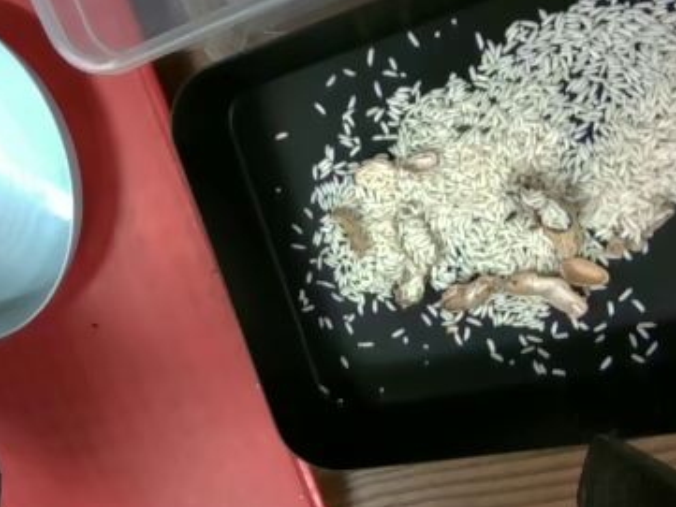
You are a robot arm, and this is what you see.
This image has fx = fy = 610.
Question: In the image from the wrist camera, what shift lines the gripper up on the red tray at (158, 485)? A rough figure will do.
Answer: Move 79 millimetres left and 212 millimetres down.

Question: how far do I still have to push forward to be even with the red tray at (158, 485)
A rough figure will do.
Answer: About 195 millimetres, forward only.

